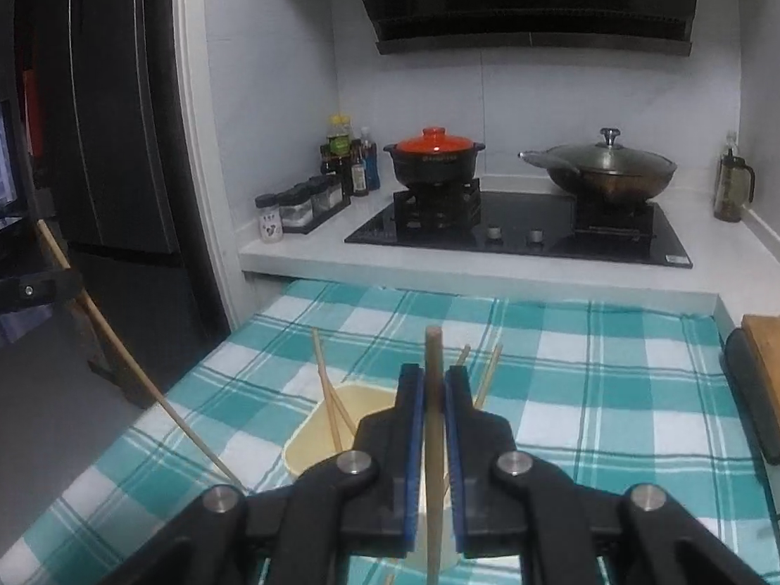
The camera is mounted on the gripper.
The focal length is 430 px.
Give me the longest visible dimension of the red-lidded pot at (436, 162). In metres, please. It measures roughly 0.209 m.
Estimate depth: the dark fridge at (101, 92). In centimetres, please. Depth: 85.6 cm.
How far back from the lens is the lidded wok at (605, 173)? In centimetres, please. Roughly 81.3 cm from the viewpoint.
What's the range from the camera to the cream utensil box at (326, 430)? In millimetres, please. Depth: 403 mm.
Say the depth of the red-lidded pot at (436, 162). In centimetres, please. Depth: 98.9 cm.
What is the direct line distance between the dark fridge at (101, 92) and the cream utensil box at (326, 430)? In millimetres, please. Somewhere around 1107 mm.
